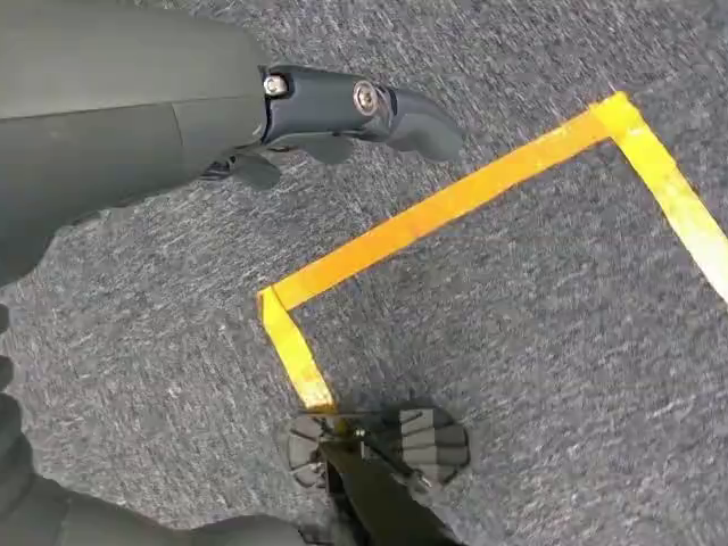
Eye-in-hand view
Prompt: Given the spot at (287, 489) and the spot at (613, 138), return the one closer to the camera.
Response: spot at (613, 138)

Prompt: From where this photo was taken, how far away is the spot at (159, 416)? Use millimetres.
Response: 420

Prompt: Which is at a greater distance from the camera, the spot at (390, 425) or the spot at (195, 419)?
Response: spot at (195, 419)

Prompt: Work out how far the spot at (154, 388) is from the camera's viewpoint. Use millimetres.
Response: 422

